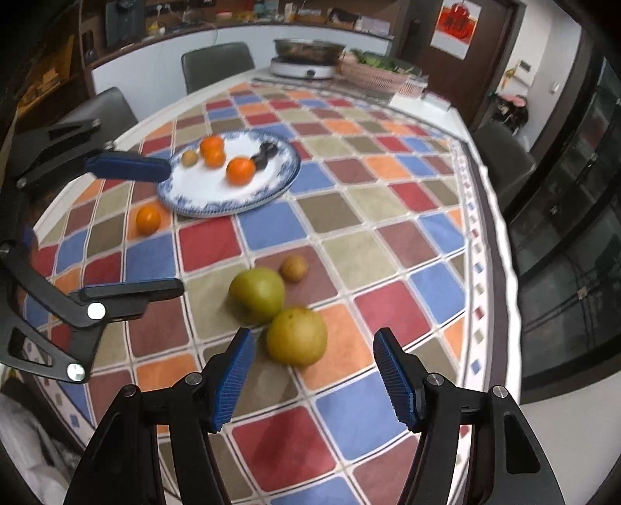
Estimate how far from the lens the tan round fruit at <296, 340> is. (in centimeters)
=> Estimated at 16.7 centimeters.
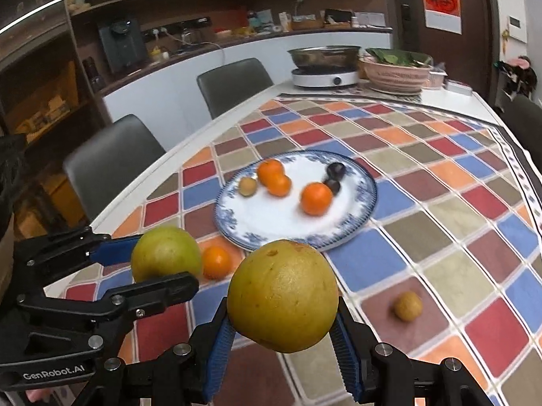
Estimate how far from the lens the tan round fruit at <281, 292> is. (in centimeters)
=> Estimated at 8.6 centimeters.
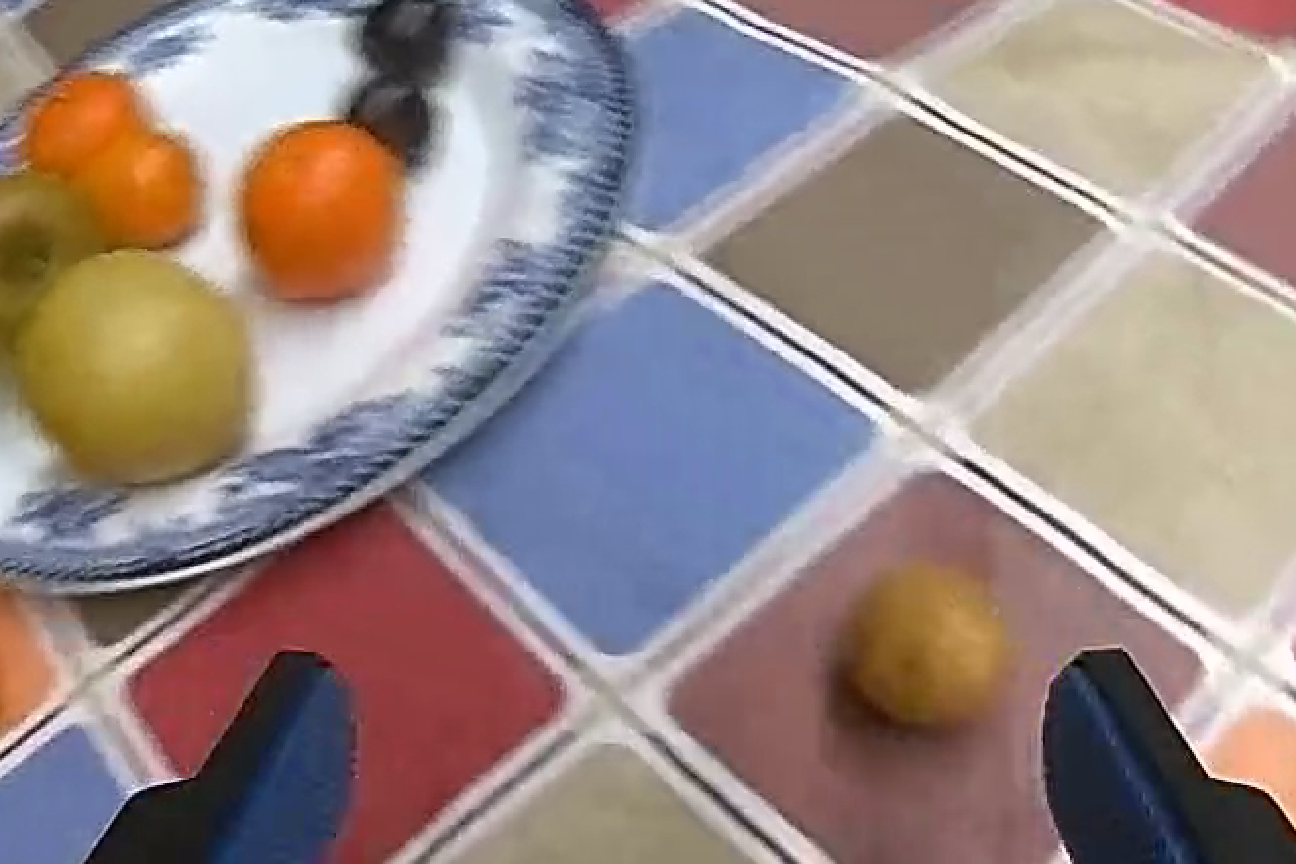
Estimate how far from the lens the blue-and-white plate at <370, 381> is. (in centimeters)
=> Estimated at 24.7 centimeters.
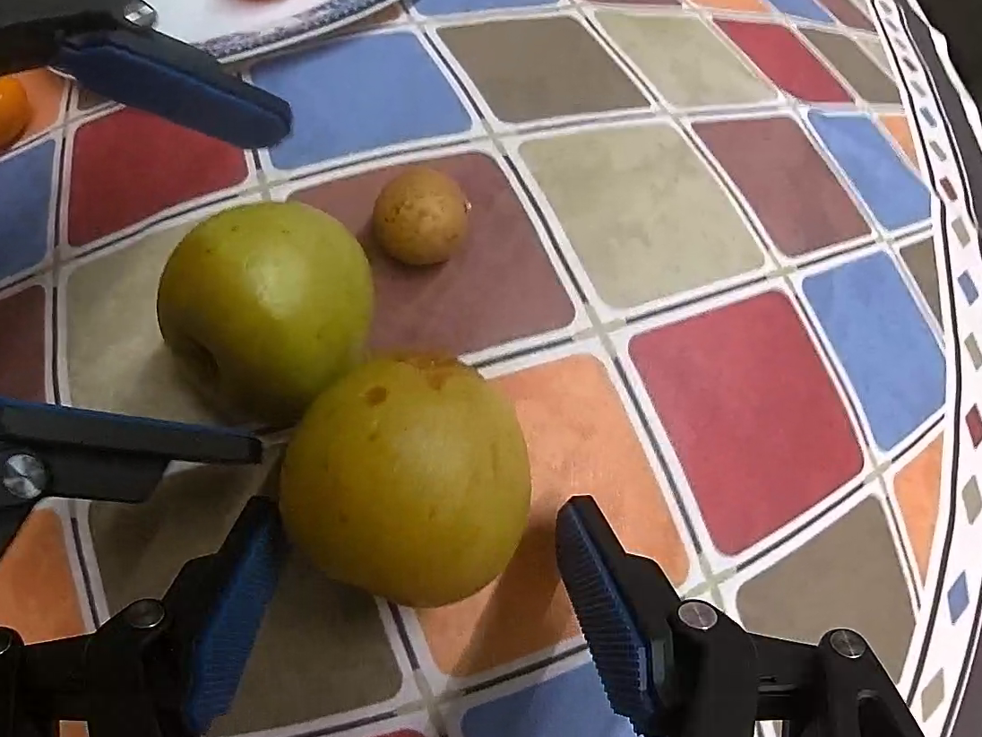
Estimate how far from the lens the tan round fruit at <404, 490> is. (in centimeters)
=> Estimated at 8.5 centimeters.
